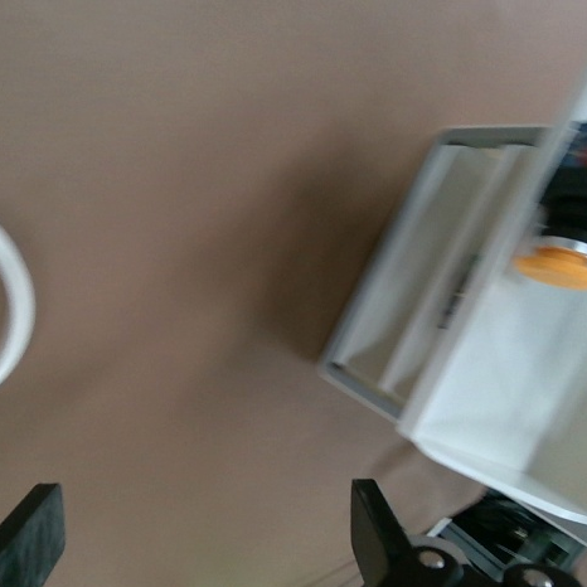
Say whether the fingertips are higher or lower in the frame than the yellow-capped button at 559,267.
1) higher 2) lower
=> 2
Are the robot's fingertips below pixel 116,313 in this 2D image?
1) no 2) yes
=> 2
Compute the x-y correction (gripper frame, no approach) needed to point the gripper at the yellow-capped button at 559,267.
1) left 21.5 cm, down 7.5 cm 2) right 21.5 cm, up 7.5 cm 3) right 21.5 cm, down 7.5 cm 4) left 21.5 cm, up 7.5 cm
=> 2
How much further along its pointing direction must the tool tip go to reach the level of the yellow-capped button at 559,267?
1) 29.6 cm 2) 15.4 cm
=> 2
